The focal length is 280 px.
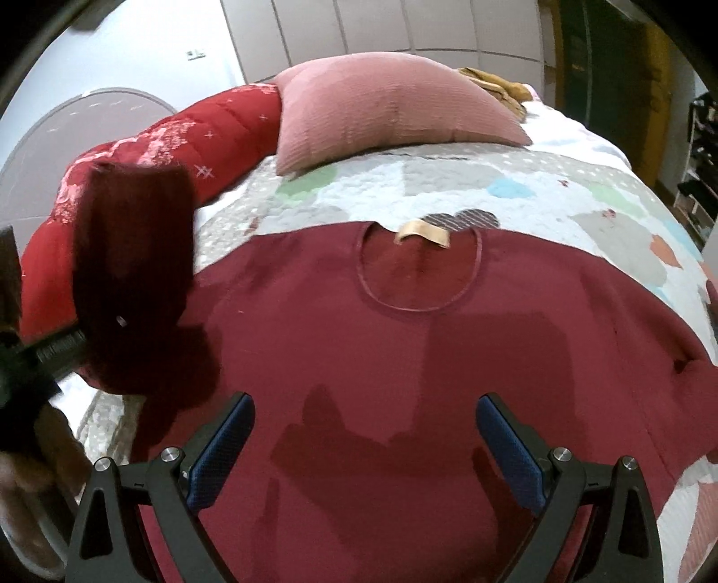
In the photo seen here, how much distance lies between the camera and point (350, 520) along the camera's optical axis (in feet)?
0.34

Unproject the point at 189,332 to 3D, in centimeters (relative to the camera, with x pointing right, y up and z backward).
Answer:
(-14.0, -1.2, -19.6)

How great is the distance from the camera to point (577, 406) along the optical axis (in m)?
0.11

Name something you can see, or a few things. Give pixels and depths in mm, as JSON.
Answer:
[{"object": "pink pillow", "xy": [395, 99], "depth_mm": 289}, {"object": "tan label", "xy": [422, 233], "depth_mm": 206}, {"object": "maroon sweatshirt", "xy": [404, 359], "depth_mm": 155}, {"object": "red quilted comforter", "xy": [216, 135], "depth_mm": 361}]

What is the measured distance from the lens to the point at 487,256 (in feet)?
0.63

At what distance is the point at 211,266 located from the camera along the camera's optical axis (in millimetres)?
248

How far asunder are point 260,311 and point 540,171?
15.16 inches

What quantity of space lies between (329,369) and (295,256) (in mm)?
112

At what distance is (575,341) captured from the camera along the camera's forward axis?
0.439ft

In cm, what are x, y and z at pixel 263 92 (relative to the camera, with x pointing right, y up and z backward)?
(-21.2, 49.2, -42.7)

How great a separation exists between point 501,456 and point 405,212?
0.768 feet

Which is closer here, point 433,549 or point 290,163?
point 433,549

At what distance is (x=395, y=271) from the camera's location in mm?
198

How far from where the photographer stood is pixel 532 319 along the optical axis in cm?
15.1

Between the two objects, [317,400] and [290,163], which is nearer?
[317,400]

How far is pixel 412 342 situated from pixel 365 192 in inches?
8.15

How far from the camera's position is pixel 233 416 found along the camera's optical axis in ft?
0.30

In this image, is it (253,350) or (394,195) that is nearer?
(253,350)
